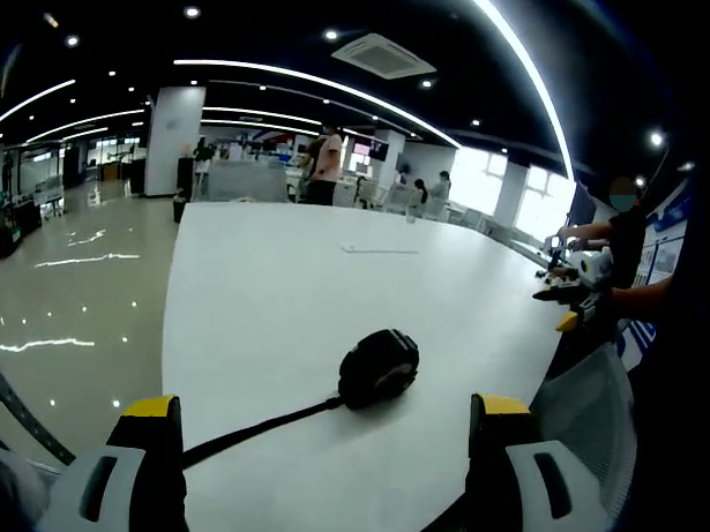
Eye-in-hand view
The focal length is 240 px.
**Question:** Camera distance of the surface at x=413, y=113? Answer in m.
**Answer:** The camera is 4.772 metres from the surface at x=413, y=113.

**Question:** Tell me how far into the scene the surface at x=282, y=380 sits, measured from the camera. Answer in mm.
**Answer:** Roughly 255 millimetres from the viewpoint.

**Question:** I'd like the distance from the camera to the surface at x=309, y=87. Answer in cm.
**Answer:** About 432.3 centimetres.

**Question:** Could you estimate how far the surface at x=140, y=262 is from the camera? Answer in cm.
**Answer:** I'd say 195.0 centimetres.

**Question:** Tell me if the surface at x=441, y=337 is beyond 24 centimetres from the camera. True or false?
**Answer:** true

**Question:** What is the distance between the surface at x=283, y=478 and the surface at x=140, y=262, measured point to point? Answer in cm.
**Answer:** They're about 293.6 centimetres apart.

